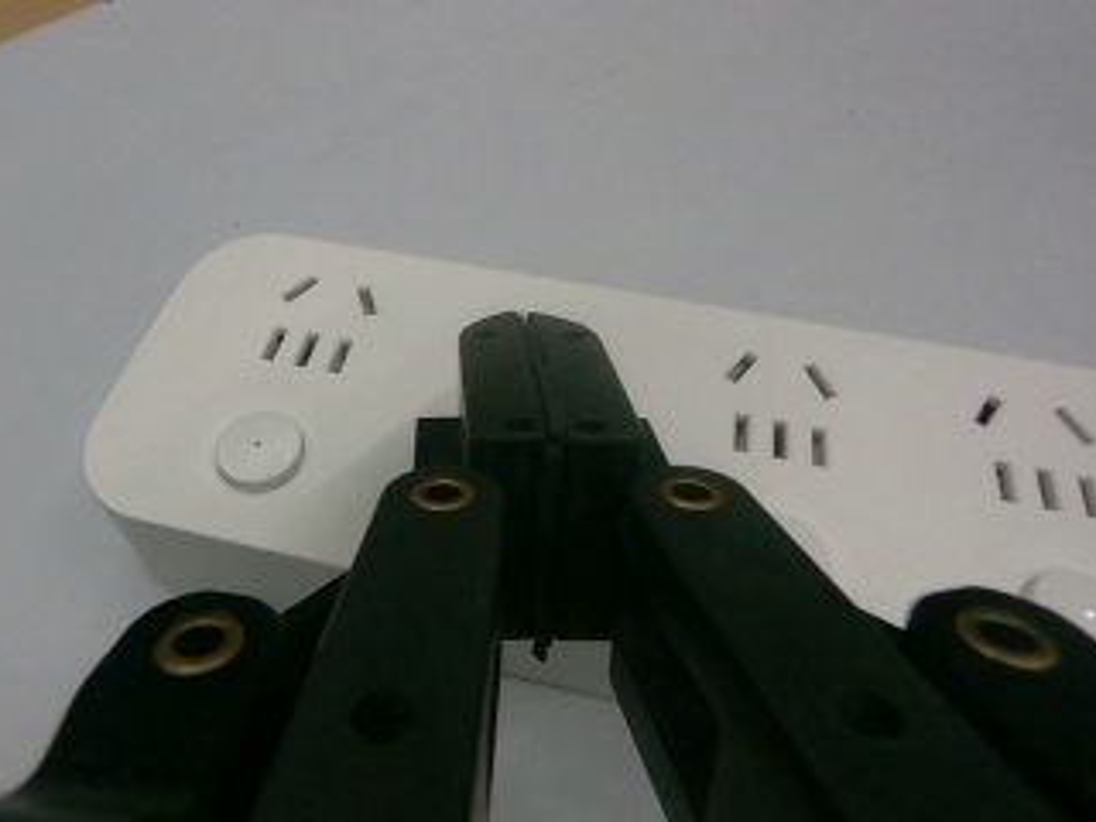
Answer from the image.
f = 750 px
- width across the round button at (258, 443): 1.4 centimetres.
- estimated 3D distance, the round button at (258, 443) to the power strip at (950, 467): 11.5 centimetres.
